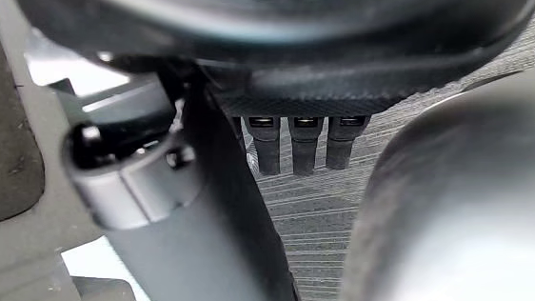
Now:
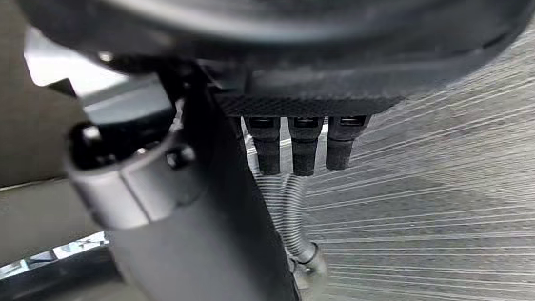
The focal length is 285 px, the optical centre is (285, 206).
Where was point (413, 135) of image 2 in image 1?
hidden
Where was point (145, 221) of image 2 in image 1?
on the gripper
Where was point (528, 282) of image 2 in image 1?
hidden
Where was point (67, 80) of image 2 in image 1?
on the gripper
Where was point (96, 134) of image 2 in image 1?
on the gripper
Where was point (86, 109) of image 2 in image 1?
on the gripper
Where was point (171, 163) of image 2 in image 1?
on the gripper
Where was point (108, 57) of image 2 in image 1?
on the gripper
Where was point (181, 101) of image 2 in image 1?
on the gripper
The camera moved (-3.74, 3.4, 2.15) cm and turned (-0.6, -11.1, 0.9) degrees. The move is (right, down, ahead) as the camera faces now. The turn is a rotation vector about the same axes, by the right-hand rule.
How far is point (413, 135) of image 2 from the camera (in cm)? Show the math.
Match in image 1: hidden, so can't triangulate
Depth by eye ~ 64.4 cm
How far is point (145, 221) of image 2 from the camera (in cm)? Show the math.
Match in image 1: it moves with the camera, so can't triangulate
Depth by eye ~ 5.2 cm
